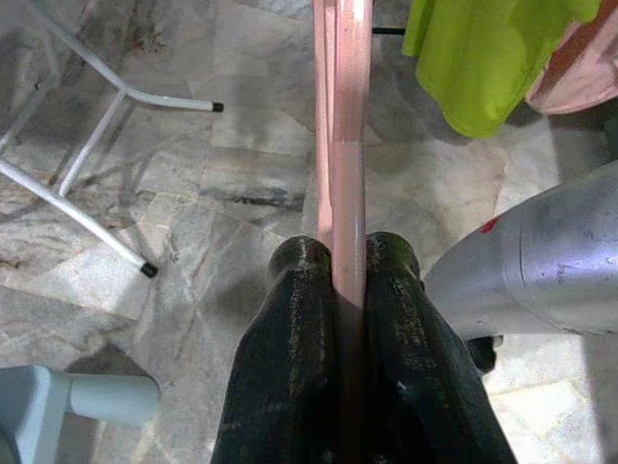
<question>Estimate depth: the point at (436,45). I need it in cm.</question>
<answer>79.4cm.</answer>
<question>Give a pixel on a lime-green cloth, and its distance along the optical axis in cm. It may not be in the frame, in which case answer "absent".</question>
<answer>(481,46), 73.8cm</answer>
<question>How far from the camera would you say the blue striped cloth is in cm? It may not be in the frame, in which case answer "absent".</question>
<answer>absent</answer>
